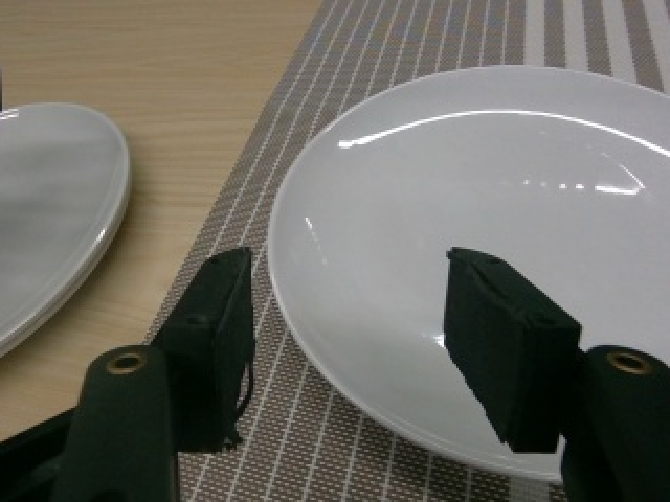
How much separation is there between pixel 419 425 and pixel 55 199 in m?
0.236

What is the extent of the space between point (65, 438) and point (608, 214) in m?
0.213

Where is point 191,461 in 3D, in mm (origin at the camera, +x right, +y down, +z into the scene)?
(-52, 77, 163)

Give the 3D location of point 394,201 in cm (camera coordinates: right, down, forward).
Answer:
(2.9, -2.4, 22.5)

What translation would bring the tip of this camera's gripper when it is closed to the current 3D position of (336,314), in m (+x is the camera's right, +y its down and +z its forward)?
(-0.003, 0.020, 0.077)

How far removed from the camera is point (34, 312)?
0.606ft

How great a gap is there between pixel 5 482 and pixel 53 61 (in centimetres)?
42.6

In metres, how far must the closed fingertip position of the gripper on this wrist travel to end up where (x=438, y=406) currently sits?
0.068

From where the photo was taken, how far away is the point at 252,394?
0.175 metres

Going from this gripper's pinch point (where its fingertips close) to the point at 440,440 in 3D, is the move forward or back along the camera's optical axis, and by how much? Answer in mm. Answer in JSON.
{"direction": "forward", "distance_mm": 28}

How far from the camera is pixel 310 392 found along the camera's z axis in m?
0.173

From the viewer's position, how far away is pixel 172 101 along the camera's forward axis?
31.1 centimetres

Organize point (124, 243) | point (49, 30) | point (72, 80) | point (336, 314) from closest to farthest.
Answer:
point (336, 314), point (124, 243), point (72, 80), point (49, 30)

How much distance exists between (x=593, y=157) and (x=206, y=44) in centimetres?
28.6

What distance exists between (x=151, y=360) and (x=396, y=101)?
21.5 centimetres

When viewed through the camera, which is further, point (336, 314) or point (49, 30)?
point (49, 30)

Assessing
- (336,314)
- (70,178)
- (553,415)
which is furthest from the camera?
(70,178)

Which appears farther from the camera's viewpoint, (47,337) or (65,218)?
(65,218)

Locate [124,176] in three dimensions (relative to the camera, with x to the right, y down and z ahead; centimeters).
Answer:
(-11.0, -3.9, 23.1)

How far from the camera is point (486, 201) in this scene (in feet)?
0.706

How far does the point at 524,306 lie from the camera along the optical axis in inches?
2.90

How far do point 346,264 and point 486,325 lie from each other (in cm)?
12.9

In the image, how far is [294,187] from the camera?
217 millimetres

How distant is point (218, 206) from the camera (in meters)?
0.241

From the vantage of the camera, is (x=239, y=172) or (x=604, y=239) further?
(x=239, y=172)

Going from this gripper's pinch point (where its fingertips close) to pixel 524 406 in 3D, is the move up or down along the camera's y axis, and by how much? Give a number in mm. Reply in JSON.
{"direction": "down", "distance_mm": 18}

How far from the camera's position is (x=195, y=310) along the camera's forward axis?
0.073 meters
